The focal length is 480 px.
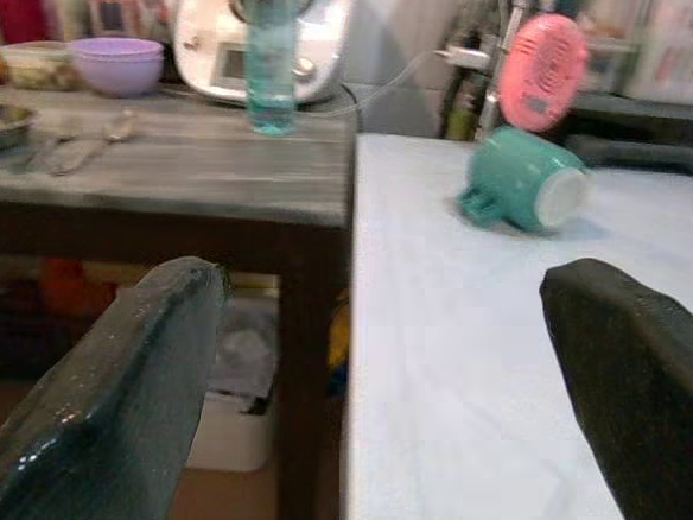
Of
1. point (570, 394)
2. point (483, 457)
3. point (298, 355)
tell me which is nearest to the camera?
point (570, 394)

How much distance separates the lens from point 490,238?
43.0cm

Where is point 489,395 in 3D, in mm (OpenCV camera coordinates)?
(74, 70, 247)

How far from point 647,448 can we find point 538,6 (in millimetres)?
757

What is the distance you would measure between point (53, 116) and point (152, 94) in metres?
0.221

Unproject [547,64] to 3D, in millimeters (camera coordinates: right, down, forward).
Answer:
(278, -270, 660)

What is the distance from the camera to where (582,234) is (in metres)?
0.454

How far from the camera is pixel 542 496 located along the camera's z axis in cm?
19.5

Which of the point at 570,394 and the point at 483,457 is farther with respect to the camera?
the point at 483,457

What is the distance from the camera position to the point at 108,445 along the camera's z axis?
0.189 feet

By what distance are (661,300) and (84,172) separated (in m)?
0.533

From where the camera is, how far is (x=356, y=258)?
37.6 cm

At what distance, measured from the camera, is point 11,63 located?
2.574ft

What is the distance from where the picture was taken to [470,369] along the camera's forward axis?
265mm

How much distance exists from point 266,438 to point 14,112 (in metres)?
0.686

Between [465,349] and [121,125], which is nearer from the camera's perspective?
[465,349]

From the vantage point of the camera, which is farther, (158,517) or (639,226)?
(639,226)

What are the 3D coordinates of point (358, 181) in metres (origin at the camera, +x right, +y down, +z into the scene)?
(0.014, -0.090, 0.548)

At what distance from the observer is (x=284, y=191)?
0.493m

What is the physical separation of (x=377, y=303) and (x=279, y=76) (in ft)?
1.442

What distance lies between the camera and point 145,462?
66 millimetres

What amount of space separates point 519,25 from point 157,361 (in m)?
0.756

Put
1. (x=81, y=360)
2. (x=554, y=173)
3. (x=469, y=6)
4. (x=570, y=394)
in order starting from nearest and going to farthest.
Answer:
(x=81, y=360) → (x=570, y=394) → (x=554, y=173) → (x=469, y=6)
